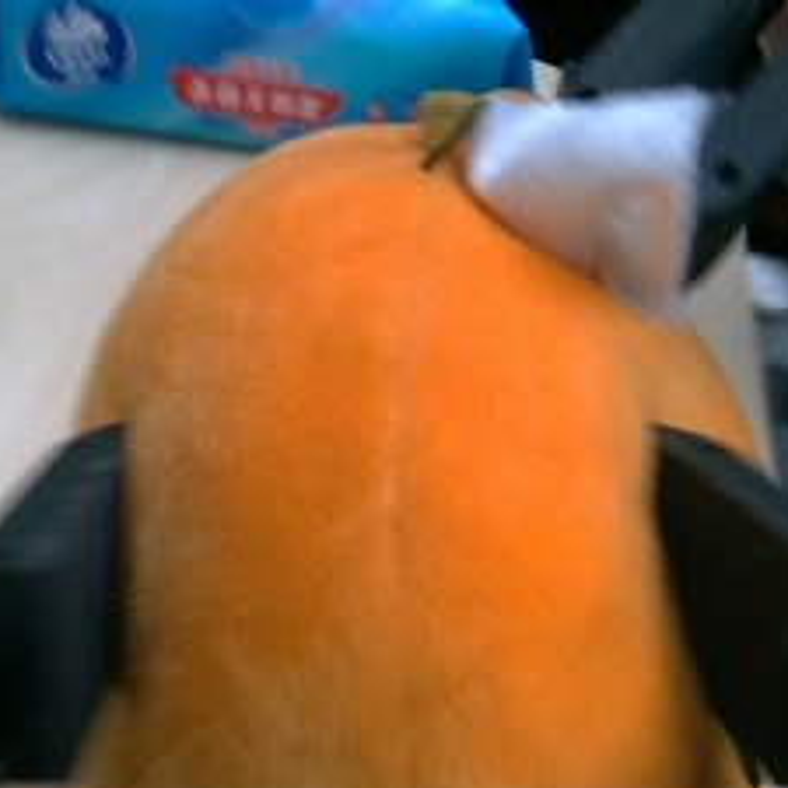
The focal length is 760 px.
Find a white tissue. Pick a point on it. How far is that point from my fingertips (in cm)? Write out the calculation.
Where the fingertips would meet: pixel (383, 471), depth ≈ 11.4 cm
White tissue: pixel (579, 169), depth ≈ 8.9 cm
Ahead = object depth − fingertip depth = 8.9 − 11.4 = -2.5 cm
Right of the fingertips ≈ 2.1 cm
Down from the fingertips ≈ -3.7 cm
Distance = √(ahead² + right² + down²) = √((-2.5)² + 2.1² + (-3.7)²) = 4.9 cm
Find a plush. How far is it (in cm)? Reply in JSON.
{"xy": [408, 674], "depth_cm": 6.4}
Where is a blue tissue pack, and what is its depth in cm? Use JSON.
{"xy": [218, 71], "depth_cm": 26.3}
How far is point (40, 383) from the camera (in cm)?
19.9
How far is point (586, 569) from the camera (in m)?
0.072
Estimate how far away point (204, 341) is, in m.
0.082
